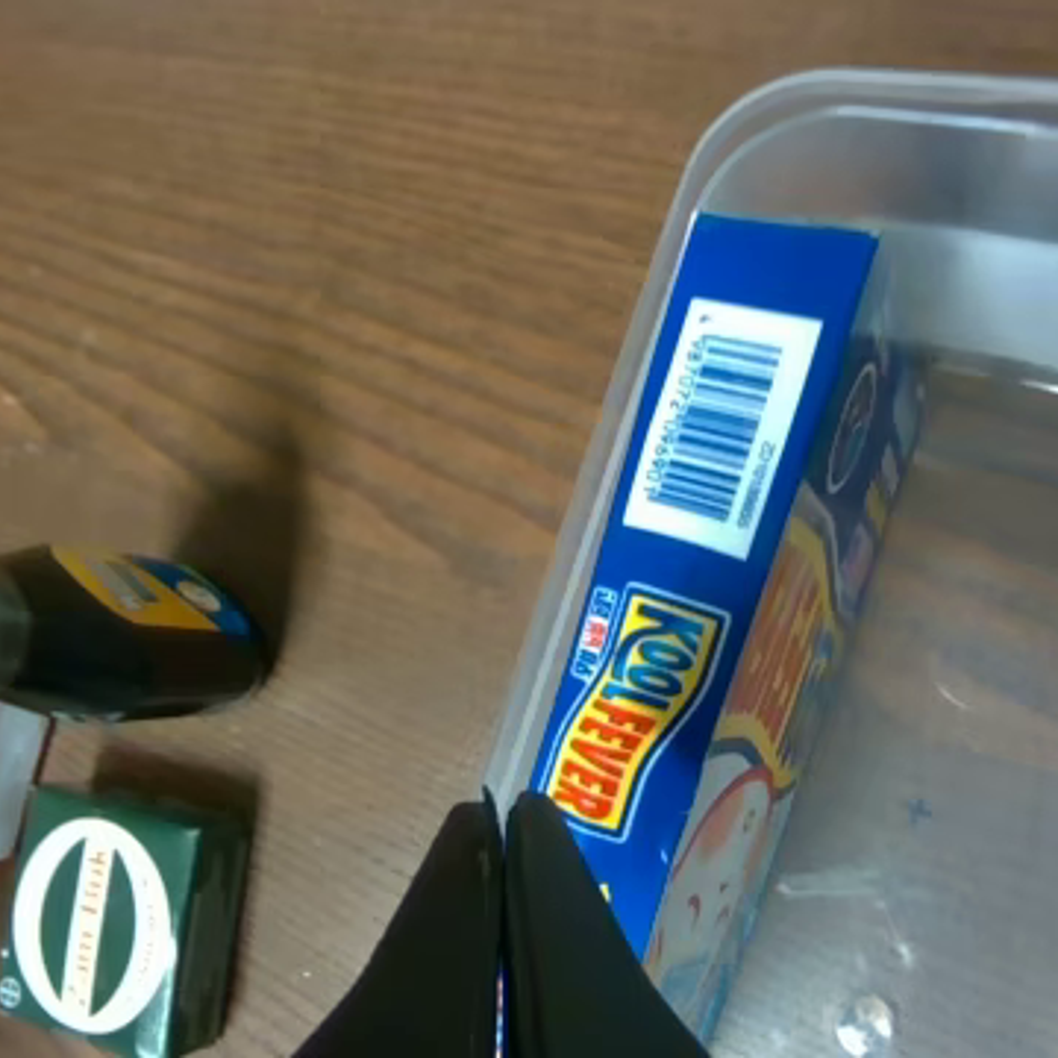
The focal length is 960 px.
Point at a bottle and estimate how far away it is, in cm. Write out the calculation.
Pixel: (86, 633)
Endpoints: (29, 708), (39, 546)
Size in pixels = √((39 − 29)² + (708 − 546)²) = 162 px
Physical size ≈ 3.8 cm
Depth = focal length × physical size ÷ size in pixels = 960 × 3.8 ÷ 162 = 22.5 cm
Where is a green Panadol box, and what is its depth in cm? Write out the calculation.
Pixel: (133, 868)
Endpoints: (14, 910), (232, 943)
Size in pixels = √((232 − 14)² + (943 − 910)²) = 220 px
Physical size ≈ 6.4 cm
Depth = focal length × physical size ÷ size in pixels = 960 × 6.4 ÷ 220 = 27.9 cm
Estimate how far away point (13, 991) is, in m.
0.27
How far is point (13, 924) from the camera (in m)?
0.27
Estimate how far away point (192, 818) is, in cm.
26.0
